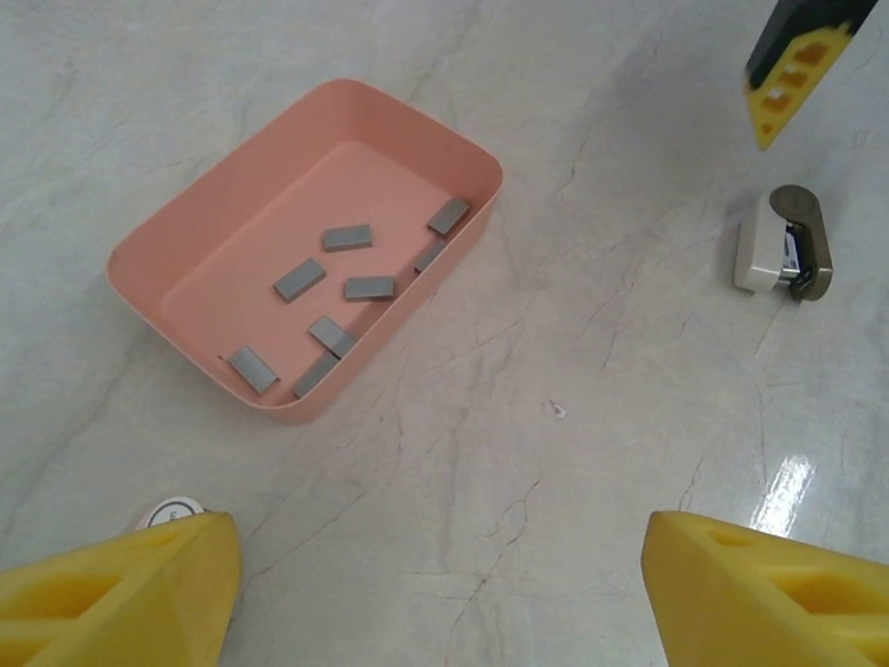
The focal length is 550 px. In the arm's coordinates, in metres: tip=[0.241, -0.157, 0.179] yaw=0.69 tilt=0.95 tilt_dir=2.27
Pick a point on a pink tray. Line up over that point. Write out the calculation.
Pink tray: pixel (375, 174)
Going straight down, the gripper lands at: (443, 596)
Gap right in the picture ≈ -0.040 m
Gap up in the picture ≈ 0.239 m
Picture right, in the arm's axes = (cos(yaw), sin(yaw)) = (cos(0.69), sin(0.69)) = (0.771, 0.637)
Picture up, in the arm's axes = (-sin(yaw), cos(yaw)) = (-0.637, 0.771)
Move = gap right × picture right + gap up × picture up = -0.040 × (0.771, 0.637) + 0.239 × (-0.637, 0.771) = (-0.183, 0.159) m
Target = tip + move = (0.241, -0.157) + (-0.183, 0.159) = (0.058, 0.002) m
Distance to move = √((-0.183)² + 0.159²) = 0.242 m
Lined up already (within 0.02 m)? 0.242 ≥ 0.02, so no
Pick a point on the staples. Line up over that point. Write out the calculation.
Staples: pixel (368, 288)
Going straight down, the gripper lands at: (443, 596)
Gap right in the picture ≈ -0.040 m
Gap up in the picture ≈ 0.153 m
Picture right, in the arm's axes = (cos(yaw), sin(yaw)) = (cos(0.69), sin(0.69)) = (0.771, 0.637)
Picture up, in the arm's axes = (-sin(yaw), cos(yaw)) = (-0.637, 0.771)
Move = gap right × picture right + gap up × picture up = -0.040 × (0.771, 0.637) + 0.153 × (-0.637, 0.771) = (-0.128, 0.092) m
Target = tip + move = (0.241, -0.157) + (-0.128, 0.092) = (0.113, -0.065) m
Distance to move = √((-0.128)² + 0.092²) = 0.158 m
Lined up already (within 0.02 m)? 0.158 ≥ 0.02, so no
